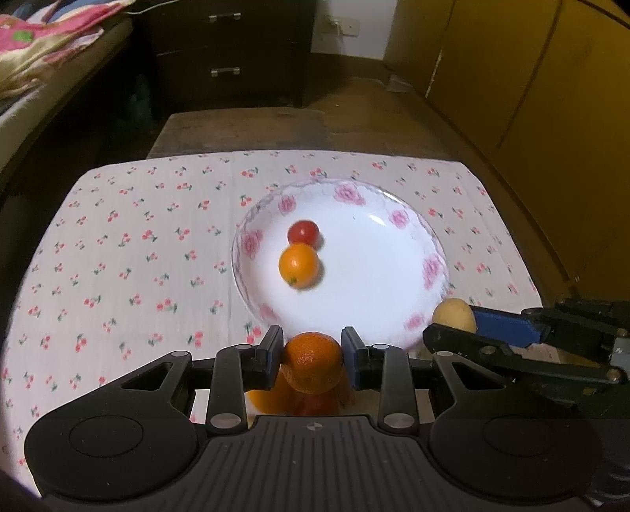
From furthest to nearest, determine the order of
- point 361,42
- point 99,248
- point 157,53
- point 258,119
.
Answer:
1. point 361,42
2. point 157,53
3. point 258,119
4. point 99,248

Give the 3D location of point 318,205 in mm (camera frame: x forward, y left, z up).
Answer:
(293, -4, 61)

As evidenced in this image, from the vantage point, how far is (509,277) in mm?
288

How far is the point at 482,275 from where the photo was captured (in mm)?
286

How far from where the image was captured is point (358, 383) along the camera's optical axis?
0.339 feet

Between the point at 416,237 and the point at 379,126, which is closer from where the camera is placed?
the point at 416,237

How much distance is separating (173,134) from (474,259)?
1.508ft

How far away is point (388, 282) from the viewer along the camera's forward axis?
26.3 centimetres

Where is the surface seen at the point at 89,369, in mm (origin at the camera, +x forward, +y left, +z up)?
(184, 190, -87)

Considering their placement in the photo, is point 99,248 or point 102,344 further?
point 99,248

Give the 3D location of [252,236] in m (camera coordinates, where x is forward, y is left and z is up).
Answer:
(0.255, 0.054, 0.026)

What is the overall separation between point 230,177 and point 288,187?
0.09 metres

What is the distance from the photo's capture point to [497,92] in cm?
61.5

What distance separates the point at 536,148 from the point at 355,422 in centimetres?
81.0

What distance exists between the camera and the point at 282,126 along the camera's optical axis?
16.80 inches

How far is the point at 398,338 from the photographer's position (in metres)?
0.21

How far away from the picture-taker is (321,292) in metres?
0.25

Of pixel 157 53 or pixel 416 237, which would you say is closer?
pixel 416 237

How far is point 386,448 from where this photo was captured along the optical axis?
0.168 feet

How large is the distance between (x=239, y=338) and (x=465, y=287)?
0.22 meters

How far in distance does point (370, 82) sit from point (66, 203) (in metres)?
1.38

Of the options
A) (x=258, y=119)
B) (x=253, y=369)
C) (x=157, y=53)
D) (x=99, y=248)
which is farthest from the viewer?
(x=157, y=53)

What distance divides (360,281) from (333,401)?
0.364 feet
